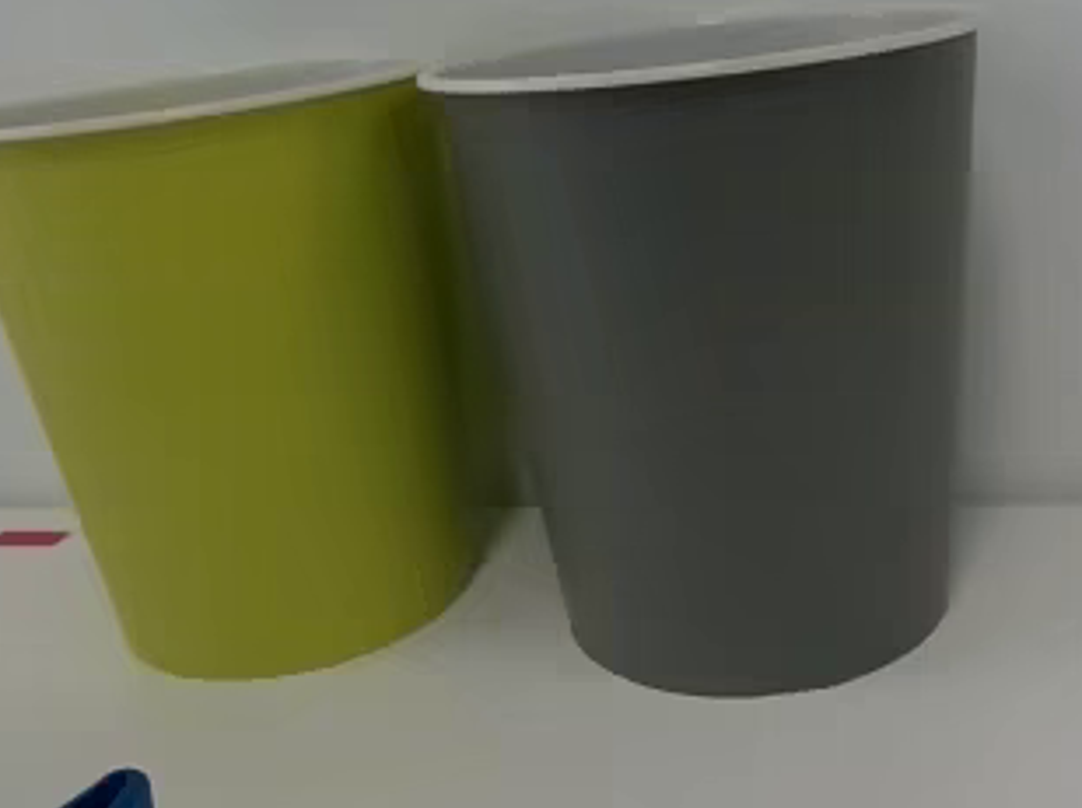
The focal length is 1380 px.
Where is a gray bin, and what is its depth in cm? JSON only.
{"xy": [730, 330], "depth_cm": 44.6}
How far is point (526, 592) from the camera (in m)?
0.60
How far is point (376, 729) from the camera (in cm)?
51.1
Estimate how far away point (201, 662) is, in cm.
55.6
